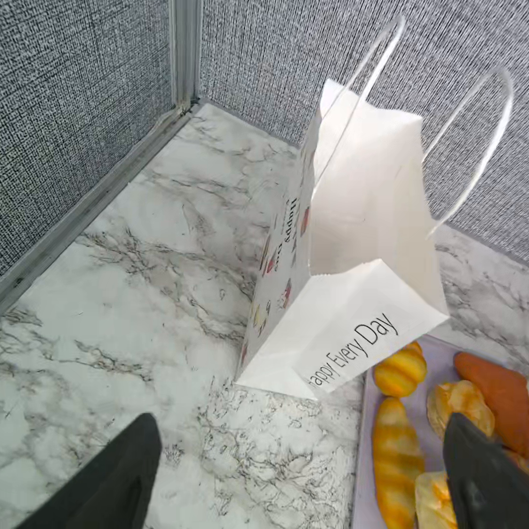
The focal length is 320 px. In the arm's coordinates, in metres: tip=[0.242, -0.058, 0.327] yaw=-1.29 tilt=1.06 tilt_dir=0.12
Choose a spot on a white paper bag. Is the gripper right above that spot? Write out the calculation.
White paper bag: pixel (347, 297)
Spot straight below the gripper: (214, 460)
Error right in the picture ≈ 0.066 m
Error up in the picture ≈ 0.088 m
Picture right, in the arm's axes = (cos(yaw), sin(yaw)) = (cos(-1.29), sin(-1.29)) = (0.277, -0.961)
Picture up, in the arm's axes = (-sin(yaw), cos(yaw)) = (0.961, 0.277)
Move = error right × picture right + error up × picture up = 0.066 × (0.277, -0.961) + 0.088 × (0.961, 0.277) = (0.103, -0.039) m
Goal = tip + move = (0.242, -0.058) + (0.103, -0.039) = (0.345, -0.097) m
Distance to move = √(0.103² + (-0.039)²) = 0.110 m
Lined up (within 0.02 m)? 0.110 ≥ 0.02, so no
